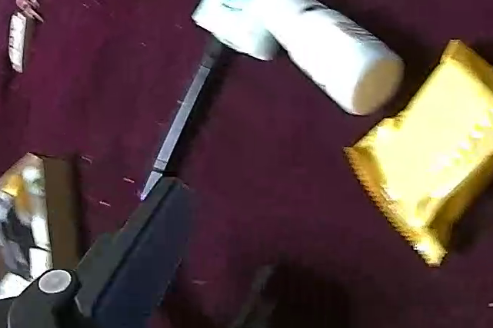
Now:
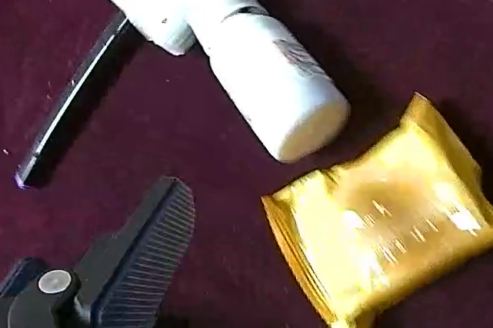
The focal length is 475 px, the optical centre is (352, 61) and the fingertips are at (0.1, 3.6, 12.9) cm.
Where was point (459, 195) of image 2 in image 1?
out of view
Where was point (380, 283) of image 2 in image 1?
[442, 193]
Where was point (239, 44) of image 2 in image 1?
[310, 35]
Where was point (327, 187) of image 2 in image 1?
[394, 126]
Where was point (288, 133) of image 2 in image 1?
[354, 90]
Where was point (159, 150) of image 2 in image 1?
[264, 137]
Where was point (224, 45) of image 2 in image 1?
[298, 39]
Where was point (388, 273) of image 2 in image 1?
[447, 182]
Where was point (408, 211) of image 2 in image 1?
[456, 127]
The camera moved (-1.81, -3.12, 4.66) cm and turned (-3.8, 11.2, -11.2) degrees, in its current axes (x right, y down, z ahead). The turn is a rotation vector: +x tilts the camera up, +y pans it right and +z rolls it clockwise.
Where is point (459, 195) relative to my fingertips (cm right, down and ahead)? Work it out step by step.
Match in image 1: out of view, so can't triangulate
Depth ≈ 14.3 cm
Right of the camera ≈ 3.4 cm
Down from the camera ≈ 4.2 cm
Offset = (right, down, depth) − fingertips = (3.4, 4.2, 14.3) − (0.1, 3.6, 12.9) = (3.3, 0.6, 1.4) cm
Between the fingers? maybe
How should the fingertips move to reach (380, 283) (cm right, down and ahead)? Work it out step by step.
Match in image 1: (442, 193)
Lens distortion: too large to triangulate
Depth ≈ 14.6 cm
Right of the camera ≈ 0.9 cm
Down from the camera ≈ 7.4 cm
Offset = (right, down, depth) − fingertips = (0.9, 7.4, 14.6) − (0.1, 3.6, 12.9) = (0.8, 3.8, 1.7) cm
Between the fingers? no
